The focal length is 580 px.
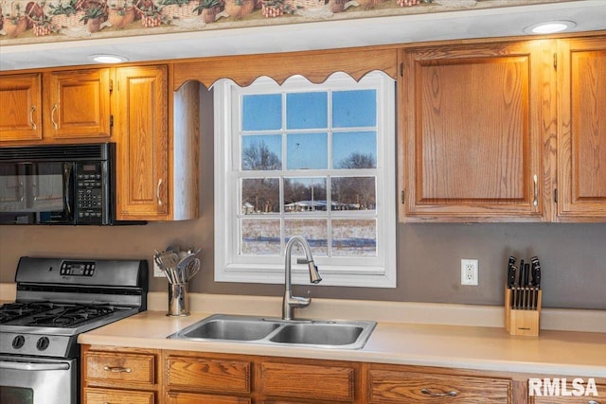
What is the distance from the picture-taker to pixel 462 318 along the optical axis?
2.59 metres

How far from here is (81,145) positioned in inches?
106

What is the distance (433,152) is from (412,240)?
1.71ft

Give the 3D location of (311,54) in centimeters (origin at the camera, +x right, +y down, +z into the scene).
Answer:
(3, -62, 245)

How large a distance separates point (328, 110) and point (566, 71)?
1106 mm

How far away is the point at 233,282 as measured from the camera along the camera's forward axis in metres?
2.90

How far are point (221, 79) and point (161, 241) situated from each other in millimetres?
921

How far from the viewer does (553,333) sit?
2412mm

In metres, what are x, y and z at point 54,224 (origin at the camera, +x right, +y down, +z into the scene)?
(-1.17, 0.11, 2.74)

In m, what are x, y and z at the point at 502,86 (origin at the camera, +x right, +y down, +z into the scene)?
(0.77, -0.45, 2.26)

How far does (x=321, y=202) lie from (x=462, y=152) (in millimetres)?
827

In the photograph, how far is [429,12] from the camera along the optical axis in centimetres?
206

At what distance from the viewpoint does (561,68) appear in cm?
219

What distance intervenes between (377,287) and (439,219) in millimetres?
545

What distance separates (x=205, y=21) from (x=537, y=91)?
1.30 metres

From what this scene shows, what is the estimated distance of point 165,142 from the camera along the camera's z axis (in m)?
2.63

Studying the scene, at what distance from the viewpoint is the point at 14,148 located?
2.79 meters

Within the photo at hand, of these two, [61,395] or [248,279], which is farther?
[248,279]

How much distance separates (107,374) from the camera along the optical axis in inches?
93.0

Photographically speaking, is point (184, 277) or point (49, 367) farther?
point (184, 277)

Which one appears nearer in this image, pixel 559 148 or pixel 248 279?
pixel 559 148
